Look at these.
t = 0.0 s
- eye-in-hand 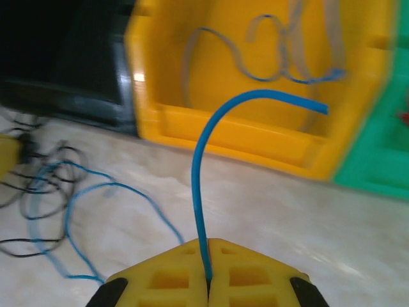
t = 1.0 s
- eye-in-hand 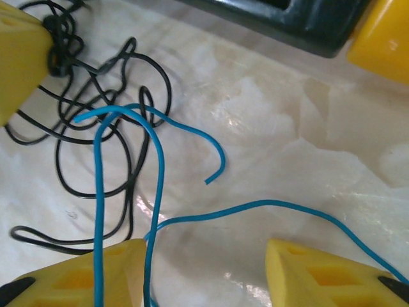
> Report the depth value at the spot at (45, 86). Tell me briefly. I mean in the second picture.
It's 121 millimetres away.
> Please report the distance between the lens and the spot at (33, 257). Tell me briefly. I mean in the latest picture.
I'd say 131 millimetres.
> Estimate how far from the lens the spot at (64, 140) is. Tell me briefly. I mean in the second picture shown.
Roughly 115 millimetres.
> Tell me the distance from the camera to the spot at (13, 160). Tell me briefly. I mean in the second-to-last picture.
I'd say 191 millimetres.
